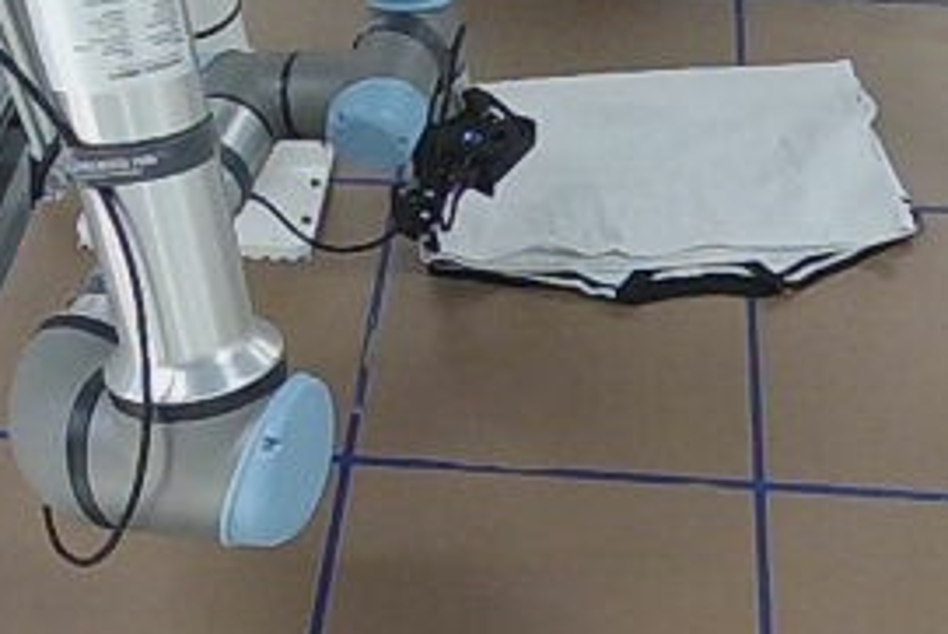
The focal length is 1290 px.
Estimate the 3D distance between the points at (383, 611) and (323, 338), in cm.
33.6
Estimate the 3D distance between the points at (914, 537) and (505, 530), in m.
0.383
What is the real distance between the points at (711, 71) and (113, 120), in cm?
104.9
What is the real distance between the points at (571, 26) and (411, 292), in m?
0.503
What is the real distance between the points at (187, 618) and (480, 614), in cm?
26.2
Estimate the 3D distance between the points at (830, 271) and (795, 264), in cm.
3.8
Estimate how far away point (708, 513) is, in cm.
122.4
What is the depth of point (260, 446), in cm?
80.9
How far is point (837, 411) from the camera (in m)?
1.298
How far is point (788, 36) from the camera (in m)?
1.649
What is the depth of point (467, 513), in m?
1.222
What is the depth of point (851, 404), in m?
1.304
